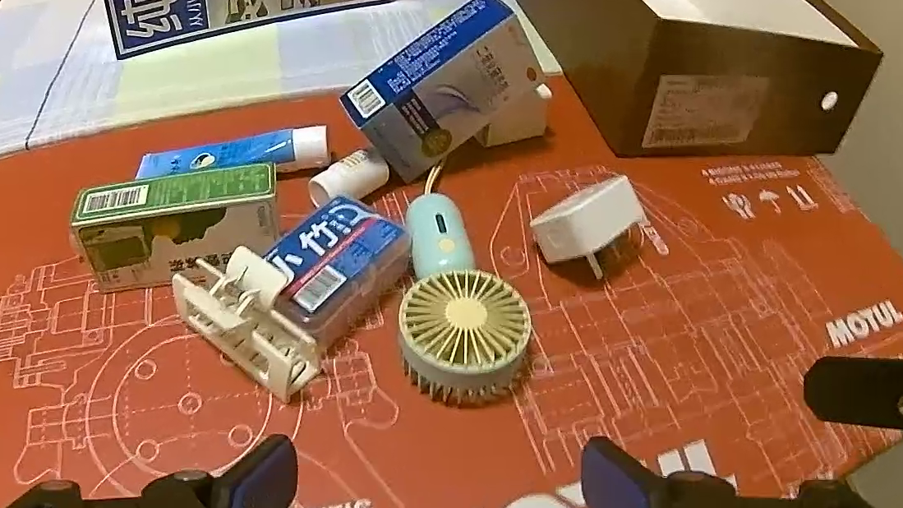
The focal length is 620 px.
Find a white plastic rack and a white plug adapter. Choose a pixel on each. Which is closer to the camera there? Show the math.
White plastic rack: pixel (247, 325), depth ≈ 27.1 cm
White plug adapter: pixel (589, 228), depth ≈ 32.5 cm
Depths: 27.1 < 32.5
Answer: white plastic rack
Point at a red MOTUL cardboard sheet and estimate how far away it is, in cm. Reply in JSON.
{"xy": [661, 351], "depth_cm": 32.7}
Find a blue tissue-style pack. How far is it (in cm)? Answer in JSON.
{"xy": [338, 260], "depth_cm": 31.1}
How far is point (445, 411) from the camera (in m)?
0.294
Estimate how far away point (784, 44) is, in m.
0.372
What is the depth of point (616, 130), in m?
0.427
